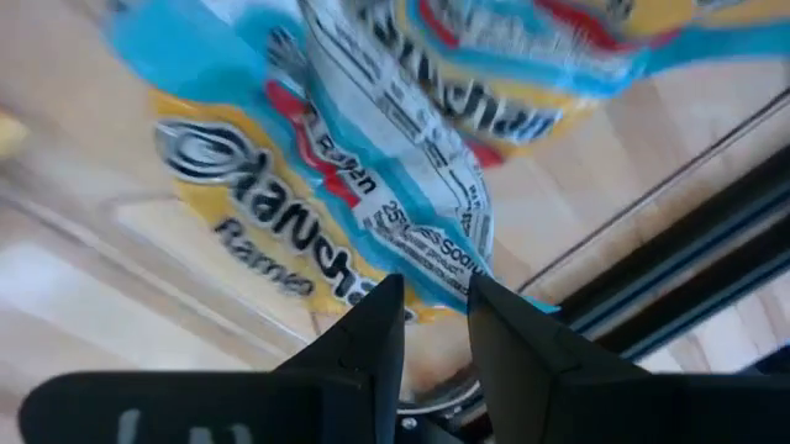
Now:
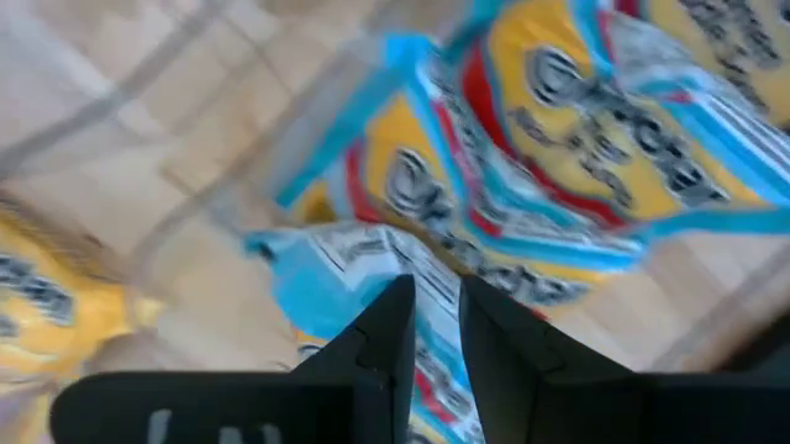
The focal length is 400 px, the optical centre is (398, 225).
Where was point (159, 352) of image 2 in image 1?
[40, 182]
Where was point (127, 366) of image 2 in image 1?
[1, 198]
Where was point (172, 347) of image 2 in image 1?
[56, 177]
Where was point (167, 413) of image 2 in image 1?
on the gripper
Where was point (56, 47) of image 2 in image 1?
out of view
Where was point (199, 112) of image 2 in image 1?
out of view
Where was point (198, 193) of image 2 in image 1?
out of view
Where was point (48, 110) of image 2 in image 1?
out of view
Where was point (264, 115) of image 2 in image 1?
out of view
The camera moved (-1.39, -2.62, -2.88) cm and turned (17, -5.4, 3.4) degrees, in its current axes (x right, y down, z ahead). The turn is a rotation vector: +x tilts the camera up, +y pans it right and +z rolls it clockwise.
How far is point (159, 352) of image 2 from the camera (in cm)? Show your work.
Match in image 1: (40, 182)
Lens distortion: small
Without the rotation = (40, 182) rotated by (-17, 5.4, -3.4) degrees = (98, 320)
Disparity in x = 98 - 159 = -61 px
Pixels from centre = 98 - 398 = -300 px
Depth = (focal length × move right - pixels from centre × move ahead) / disparity = (400 × (-1.39) - (-300) × (-2.88)) / (-61) = (-556 - 864) / (-61) = -1420 / (-61) = 23.3 cm
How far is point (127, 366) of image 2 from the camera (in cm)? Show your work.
Match in image 1: (1, 198)
Lens distortion: small
Without the rotation = (1, 198) rotated by (-17, 5.4, -3.4) degrees = (61, 337)
Disparity in x = 61 - 127 = -66 px
Pixels from centre = 61 - 398 = -337 px
Depth = (focal length × move right - pixels from centre × move ahead) / disparity = (400 × (-1.39) - (-337) × (-2.88)) / (-66) = (-556 - 970.56) / (-66) = -1526.56 / (-66) = 23.1 cm
